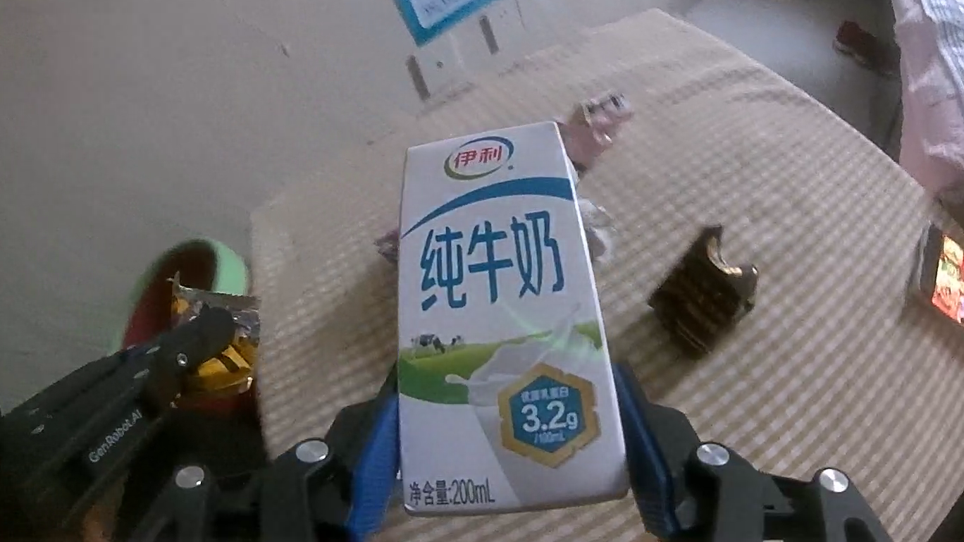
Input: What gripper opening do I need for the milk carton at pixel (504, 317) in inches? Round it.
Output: 2 inches
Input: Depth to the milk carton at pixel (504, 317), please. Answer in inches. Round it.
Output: 4 inches
